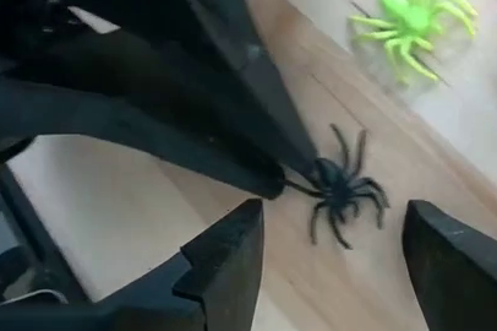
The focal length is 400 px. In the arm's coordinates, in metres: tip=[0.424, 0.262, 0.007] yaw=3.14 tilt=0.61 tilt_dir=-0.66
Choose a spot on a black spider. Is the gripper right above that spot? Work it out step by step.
Black spider: pixel (343, 186)
Spot straight below the gripper: (352, 219)
Error right in the picture: about -0.002 m
Error up in the picture: about 0.009 m
Picture right, in the arm's axes = (cos(yaw), sin(yaw)) = (cos(3.14), sin(3.14)) = (-1.000, 0.002)
Picture up, in the arm's axes = (-sin(yaw), cos(yaw)) = (-0.002, -1.000)
Move = error right * picture right + error up * picture up = -0.002 * (-1.000, 0.002) + 0.009 * (-0.002, -1.000) = (0.002, -0.009) m
Target = tip + move = (0.424, 0.262) + (0.002, -0.009) = (0.426, 0.253) m
Distance to move = sqrt(0.002^2 + (-0.009)^2) = 0.009 m
Lined up (within 0.02 m)? 0.009 < 0.02, so yes
